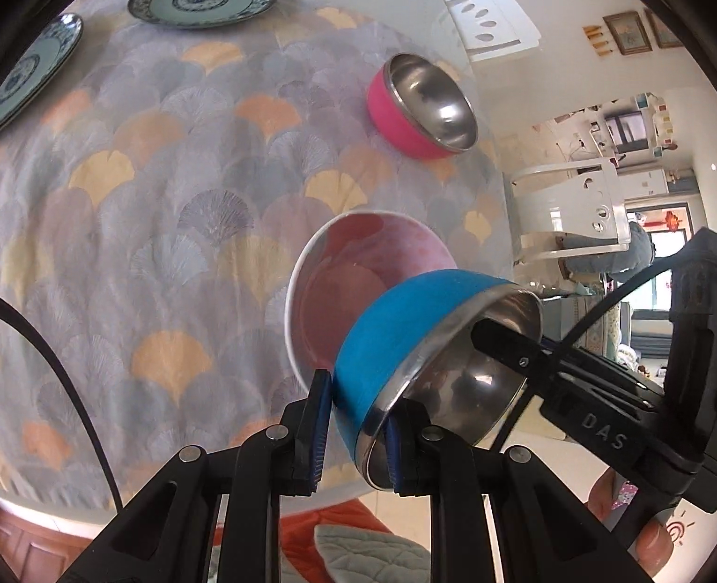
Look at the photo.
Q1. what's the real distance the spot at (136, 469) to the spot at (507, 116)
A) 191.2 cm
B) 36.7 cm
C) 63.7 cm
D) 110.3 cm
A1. A

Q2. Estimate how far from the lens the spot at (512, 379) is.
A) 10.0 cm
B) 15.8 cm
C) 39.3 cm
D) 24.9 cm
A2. B

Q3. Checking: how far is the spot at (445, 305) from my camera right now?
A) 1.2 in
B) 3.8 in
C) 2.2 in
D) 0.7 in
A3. B

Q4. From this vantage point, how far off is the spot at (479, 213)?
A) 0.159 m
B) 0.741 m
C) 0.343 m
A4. C

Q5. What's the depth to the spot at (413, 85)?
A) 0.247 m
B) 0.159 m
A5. A

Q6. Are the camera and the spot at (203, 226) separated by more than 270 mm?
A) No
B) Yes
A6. A

